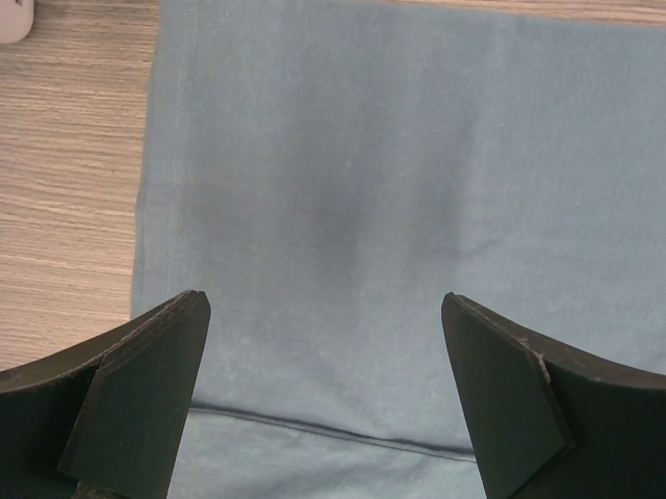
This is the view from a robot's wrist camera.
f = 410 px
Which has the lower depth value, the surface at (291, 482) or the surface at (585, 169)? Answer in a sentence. The surface at (585, 169) is nearer the lens.
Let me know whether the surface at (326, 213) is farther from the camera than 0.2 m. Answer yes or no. Yes
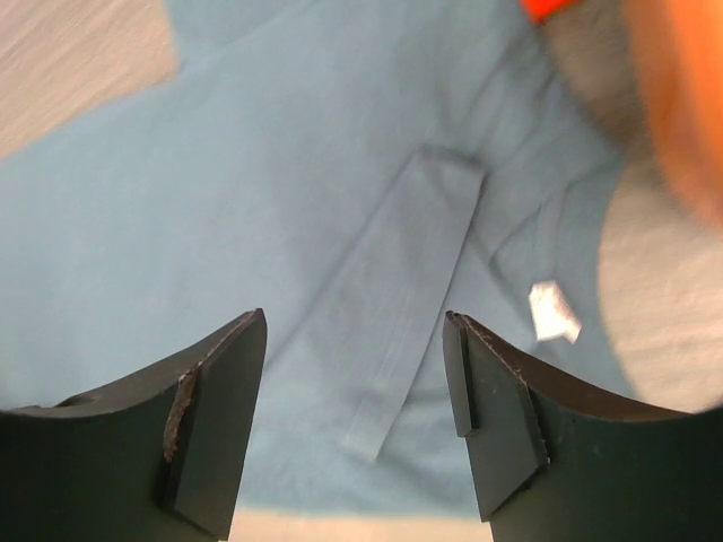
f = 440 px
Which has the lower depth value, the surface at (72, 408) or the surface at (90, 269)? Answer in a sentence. The surface at (72, 408) is nearer the lens.
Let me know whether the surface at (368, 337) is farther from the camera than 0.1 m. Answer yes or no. Yes
